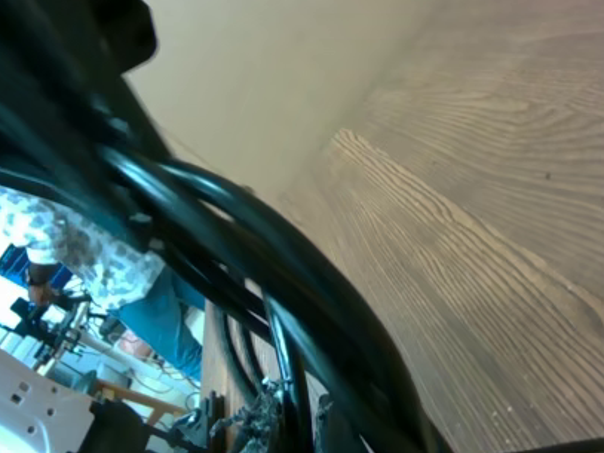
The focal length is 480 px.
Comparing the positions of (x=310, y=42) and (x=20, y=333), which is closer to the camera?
(x=310, y=42)

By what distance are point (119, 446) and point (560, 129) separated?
471 millimetres

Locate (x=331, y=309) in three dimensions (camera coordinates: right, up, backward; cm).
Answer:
(0.5, -1.4, -8.1)

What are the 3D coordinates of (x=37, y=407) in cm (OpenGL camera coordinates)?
(-20.8, -14.3, -37.8)

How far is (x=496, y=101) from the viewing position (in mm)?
529

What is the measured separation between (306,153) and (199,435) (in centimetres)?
57.1

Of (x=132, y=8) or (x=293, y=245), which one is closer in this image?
(x=293, y=245)

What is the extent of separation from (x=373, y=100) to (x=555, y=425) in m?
0.697

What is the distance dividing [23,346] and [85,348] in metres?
0.426

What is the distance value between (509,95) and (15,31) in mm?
515

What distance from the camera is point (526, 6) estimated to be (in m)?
0.612

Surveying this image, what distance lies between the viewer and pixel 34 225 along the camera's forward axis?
1489mm

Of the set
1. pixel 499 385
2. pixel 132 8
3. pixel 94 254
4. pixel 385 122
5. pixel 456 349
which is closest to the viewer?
pixel 132 8

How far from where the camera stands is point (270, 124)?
92.2 centimetres

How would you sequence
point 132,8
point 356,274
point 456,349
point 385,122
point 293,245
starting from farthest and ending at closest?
point 385,122 > point 356,274 > point 456,349 > point 132,8 > point 293,245

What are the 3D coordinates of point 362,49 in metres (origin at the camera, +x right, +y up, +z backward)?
(0.114, 0.329, -0.903)

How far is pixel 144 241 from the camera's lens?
0.094 m

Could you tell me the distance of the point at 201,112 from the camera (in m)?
0.896

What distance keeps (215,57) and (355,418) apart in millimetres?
871

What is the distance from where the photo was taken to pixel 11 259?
2.704 metres

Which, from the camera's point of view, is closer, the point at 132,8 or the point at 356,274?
the point at 132,8

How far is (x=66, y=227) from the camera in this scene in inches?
61.06

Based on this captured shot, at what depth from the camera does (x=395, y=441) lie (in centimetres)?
8.1
